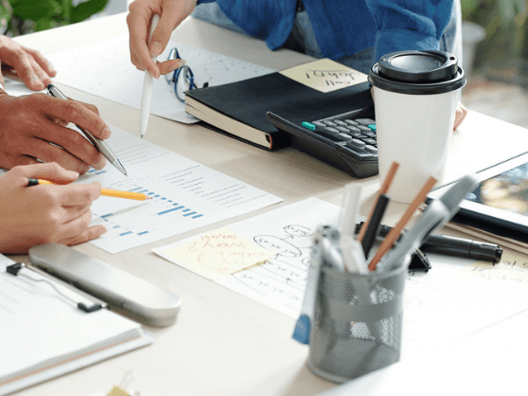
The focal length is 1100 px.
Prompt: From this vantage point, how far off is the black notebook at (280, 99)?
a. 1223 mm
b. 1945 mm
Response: a

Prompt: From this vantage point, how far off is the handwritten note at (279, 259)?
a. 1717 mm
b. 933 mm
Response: b

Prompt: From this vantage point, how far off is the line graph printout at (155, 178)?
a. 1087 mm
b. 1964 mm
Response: a

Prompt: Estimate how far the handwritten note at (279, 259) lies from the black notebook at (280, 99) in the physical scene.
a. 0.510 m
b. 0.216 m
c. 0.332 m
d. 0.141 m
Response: c

